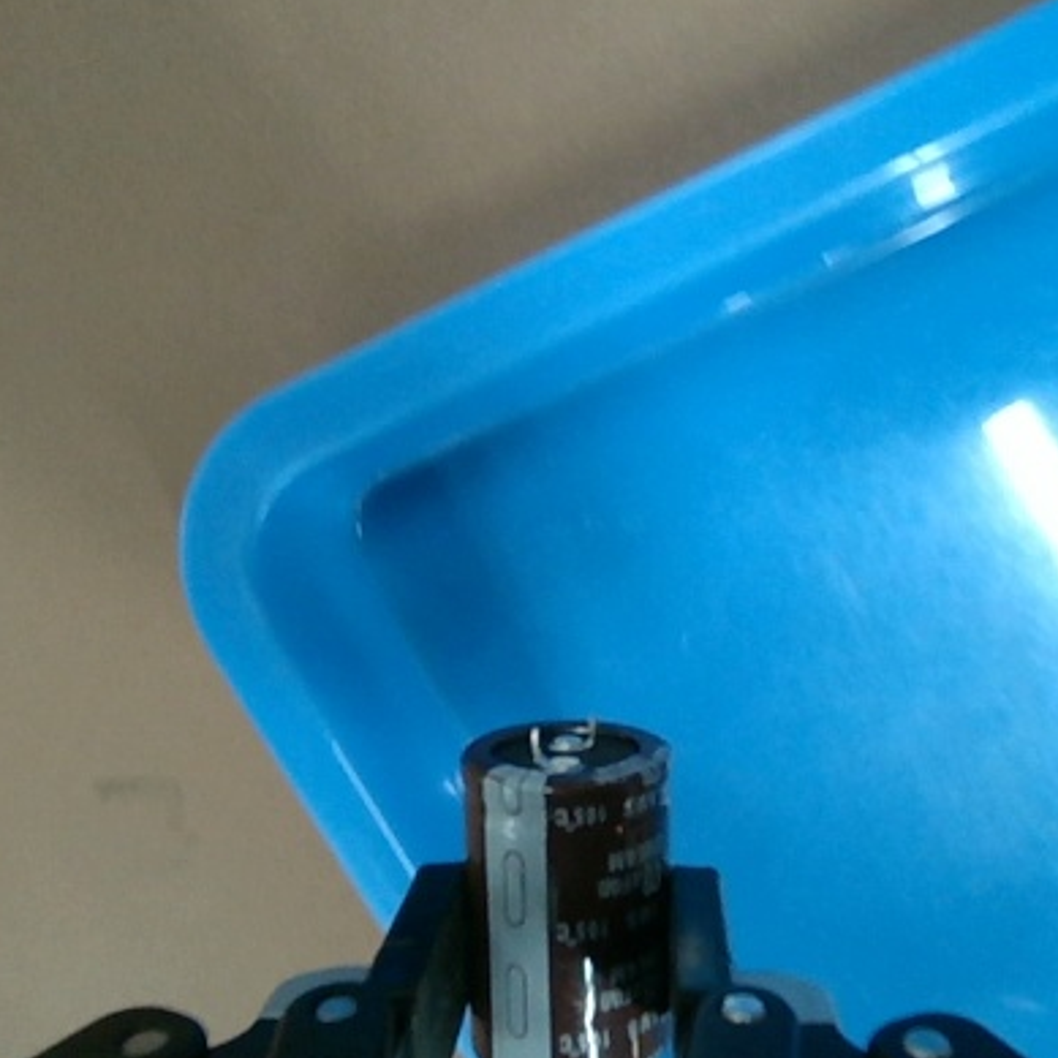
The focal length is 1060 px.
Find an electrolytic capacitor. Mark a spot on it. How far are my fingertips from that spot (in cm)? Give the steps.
Where the fingertips would meet: at (565, 965), depth ≈ 16.4 cm
Electrolytic capacitor: at (572, 907), depth ≈ 13.8 cm
Ahead = object depth - fingertip depth = 13.8 - 16.4 = -2.6 cm
Right of the fingertips ≈ 0.3 cm
Down from the fingertips ≈ -1.8 cm
Distance = √(ahead² + right² + down²) = √((-2.6)² + 0.3² + (-1.8)²) = 3.2 cm
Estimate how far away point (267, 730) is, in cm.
19.8
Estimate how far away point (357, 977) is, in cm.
12.7
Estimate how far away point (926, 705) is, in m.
0.217
